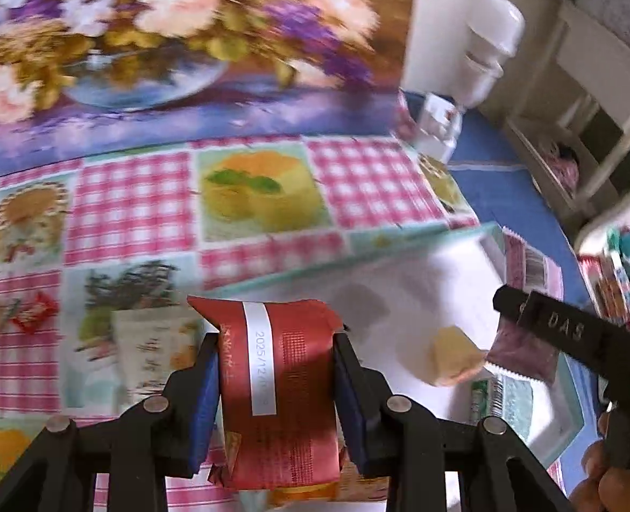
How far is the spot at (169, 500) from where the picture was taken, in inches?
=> 6.1 in.
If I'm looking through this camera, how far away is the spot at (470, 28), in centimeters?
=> 18.6 cm.
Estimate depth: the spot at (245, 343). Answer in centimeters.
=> 10.3 cm.
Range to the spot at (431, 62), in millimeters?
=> 425 mm.
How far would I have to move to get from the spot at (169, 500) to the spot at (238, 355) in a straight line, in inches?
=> 6.0 in.
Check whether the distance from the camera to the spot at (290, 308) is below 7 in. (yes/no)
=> Yes.
